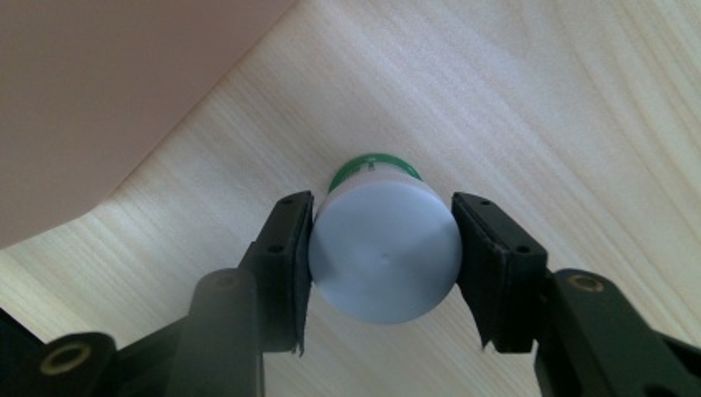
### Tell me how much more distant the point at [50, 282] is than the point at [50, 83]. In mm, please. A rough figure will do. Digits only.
100

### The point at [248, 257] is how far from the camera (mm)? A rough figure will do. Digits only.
74

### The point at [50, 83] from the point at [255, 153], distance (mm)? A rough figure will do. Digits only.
80

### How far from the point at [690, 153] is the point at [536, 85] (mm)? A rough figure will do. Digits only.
66

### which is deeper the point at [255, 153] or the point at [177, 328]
point at [255, 153]

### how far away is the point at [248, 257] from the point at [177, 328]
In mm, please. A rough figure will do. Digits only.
18

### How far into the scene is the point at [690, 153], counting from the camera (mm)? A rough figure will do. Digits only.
136

